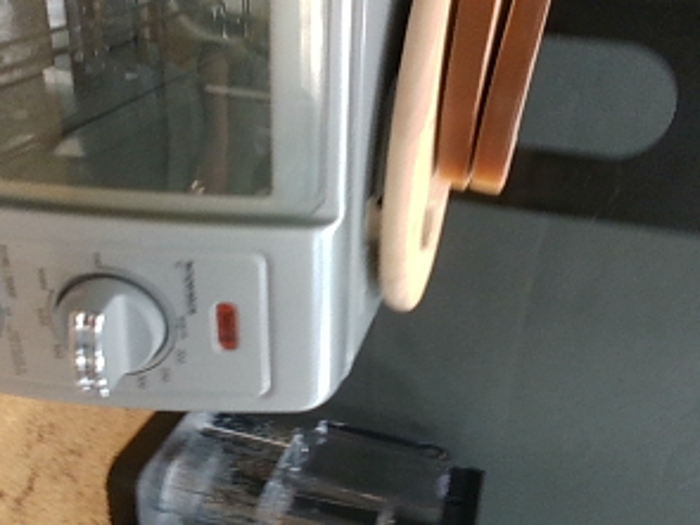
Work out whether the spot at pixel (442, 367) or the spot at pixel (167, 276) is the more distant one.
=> the spot at pixel (442, 367)
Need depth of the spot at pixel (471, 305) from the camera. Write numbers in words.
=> fifty-nine centimetres
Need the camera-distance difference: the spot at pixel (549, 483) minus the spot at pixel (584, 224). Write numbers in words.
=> eleven centimetres
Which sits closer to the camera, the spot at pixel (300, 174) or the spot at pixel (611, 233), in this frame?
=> the spot at pixel (300, 174)
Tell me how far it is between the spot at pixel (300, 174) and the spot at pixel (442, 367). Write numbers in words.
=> forty-three centimetres
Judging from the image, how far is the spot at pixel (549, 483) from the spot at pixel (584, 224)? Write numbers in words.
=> twenty-five centimetres
